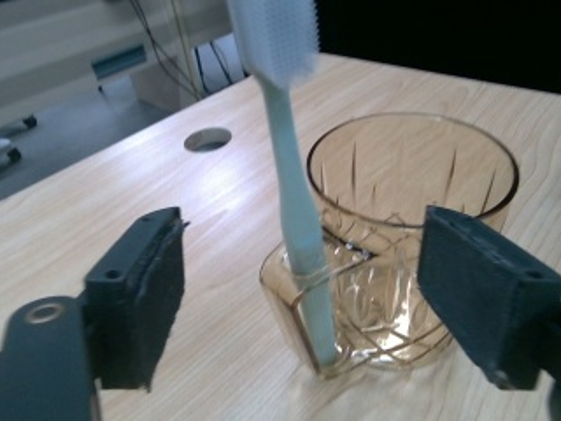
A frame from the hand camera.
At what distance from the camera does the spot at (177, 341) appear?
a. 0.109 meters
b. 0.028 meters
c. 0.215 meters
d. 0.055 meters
c

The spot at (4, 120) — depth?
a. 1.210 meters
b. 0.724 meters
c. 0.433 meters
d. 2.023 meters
a

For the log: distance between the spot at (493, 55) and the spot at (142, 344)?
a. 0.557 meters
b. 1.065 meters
b

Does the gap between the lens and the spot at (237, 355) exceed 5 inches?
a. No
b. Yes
b

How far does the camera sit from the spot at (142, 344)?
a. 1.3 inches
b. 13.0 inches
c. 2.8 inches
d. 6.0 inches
c

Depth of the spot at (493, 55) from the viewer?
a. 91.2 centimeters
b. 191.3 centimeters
a

